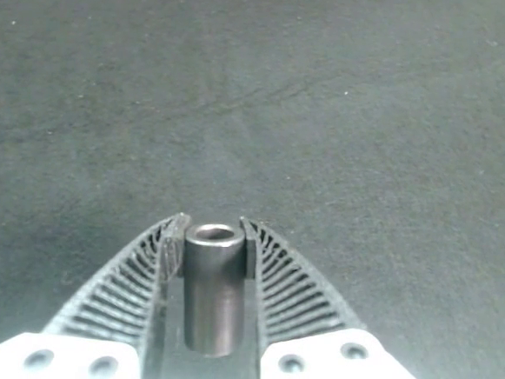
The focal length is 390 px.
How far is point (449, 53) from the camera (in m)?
0.28
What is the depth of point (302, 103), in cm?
24.8
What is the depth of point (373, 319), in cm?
19.9
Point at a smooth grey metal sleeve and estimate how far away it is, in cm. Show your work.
Location: (214, 246)
Edges: (214, 224), (214, 356)
Size in pixels = 356 − 224 = 132 px
Real size ≈ 4.2 cm
Depth = focal length × real size / size in pixels = 390 × 4.2 / 132 = 12.4 cm
